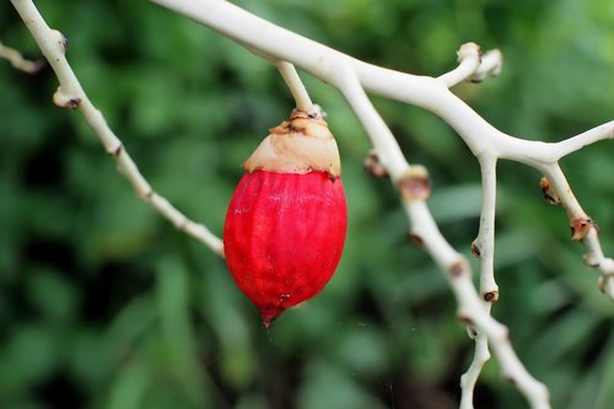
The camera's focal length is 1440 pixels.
Q: Checking: how far is the fruit stem from my camera right now?
A: 21.0 cm.
Q: Checking: how far is the red fruit from my camera right now?
A: 21.3 cm.
Q: Checking: how far is the point at (299, 260) from my camera right now?
A: 21.1 cm.
